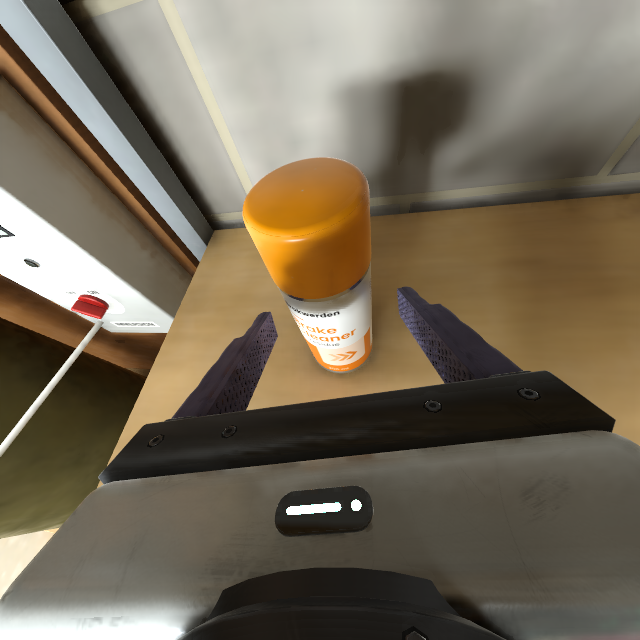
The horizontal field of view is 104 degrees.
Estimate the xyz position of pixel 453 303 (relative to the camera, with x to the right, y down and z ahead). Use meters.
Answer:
(0.143, -0.018, 0.269)

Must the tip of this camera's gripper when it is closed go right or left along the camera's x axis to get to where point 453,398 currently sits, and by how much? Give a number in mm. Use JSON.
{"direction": "right", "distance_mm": 24}

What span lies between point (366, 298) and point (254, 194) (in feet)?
0.30

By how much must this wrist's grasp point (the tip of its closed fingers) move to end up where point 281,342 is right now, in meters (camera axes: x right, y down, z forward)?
(-0.056, 0.031, 0.076)

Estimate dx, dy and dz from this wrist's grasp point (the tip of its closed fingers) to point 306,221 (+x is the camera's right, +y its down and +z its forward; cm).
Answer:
(-1.8, -3.7, -9.9)

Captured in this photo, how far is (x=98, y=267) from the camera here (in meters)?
0.33

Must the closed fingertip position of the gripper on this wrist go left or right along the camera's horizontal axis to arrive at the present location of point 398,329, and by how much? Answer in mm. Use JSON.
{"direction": "right", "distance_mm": 71}

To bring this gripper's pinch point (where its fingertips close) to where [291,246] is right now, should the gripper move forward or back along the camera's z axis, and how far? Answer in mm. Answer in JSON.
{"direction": "back", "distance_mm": 97}

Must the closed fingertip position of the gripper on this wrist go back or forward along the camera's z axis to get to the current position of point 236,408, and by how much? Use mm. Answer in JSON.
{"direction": "back", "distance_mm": 82}

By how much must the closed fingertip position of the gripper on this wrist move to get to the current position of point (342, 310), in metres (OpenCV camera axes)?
(0.002, 0.000, -0.050)

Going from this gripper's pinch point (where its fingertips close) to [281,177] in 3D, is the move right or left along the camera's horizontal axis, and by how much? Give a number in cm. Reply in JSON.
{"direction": "left", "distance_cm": 3.2}

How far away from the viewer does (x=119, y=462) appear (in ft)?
0.24

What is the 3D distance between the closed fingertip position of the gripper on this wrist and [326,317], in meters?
0.05

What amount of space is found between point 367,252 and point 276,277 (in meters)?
0.05

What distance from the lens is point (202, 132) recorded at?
307 mm

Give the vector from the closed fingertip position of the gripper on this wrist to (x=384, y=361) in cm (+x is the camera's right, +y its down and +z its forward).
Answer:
(5.2, 4.7, 4.3)

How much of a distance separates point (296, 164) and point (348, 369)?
178 millimetres

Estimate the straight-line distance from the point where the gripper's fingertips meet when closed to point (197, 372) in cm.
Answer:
18.2

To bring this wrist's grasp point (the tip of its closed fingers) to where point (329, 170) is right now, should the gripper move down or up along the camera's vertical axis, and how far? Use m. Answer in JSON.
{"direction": "up", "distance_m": 0.069}

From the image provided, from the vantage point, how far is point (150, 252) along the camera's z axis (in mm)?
400
